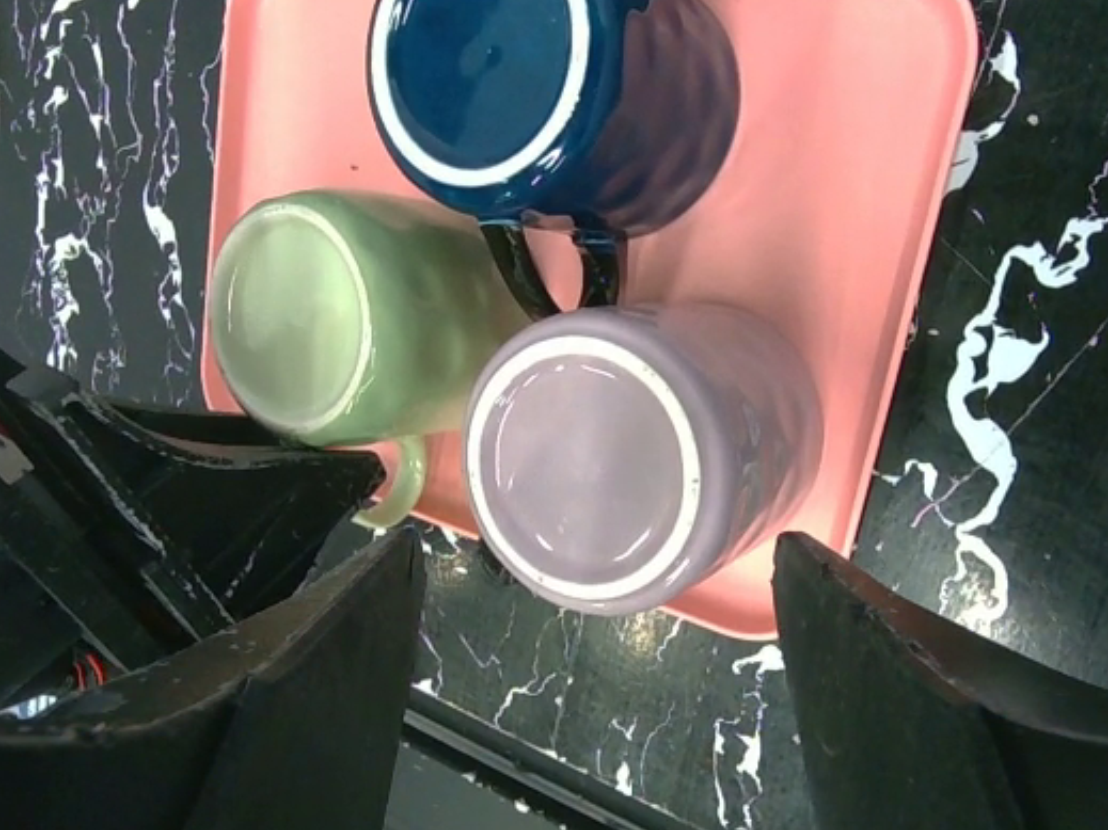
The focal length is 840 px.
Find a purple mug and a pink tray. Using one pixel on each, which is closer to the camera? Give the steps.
Purple mug: at (598, 451), depth ≈ 21.9 cm
Pink tray: at (855, 173), depth ≈ 26.0 cm
Depths: 21.9 < 26.0
Answer: purple mug
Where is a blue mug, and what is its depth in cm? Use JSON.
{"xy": [502, 56], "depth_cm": 21.8}
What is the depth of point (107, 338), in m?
0.44
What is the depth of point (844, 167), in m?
0.26
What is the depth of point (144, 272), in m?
0.42
